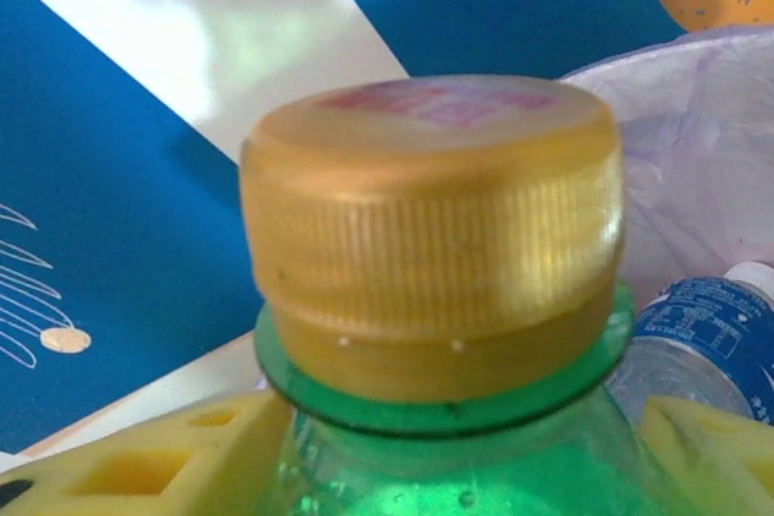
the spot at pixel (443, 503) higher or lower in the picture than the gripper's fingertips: lower
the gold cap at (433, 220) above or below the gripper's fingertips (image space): above
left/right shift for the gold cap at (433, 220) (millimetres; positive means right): -4
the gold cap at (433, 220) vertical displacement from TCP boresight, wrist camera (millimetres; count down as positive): -48
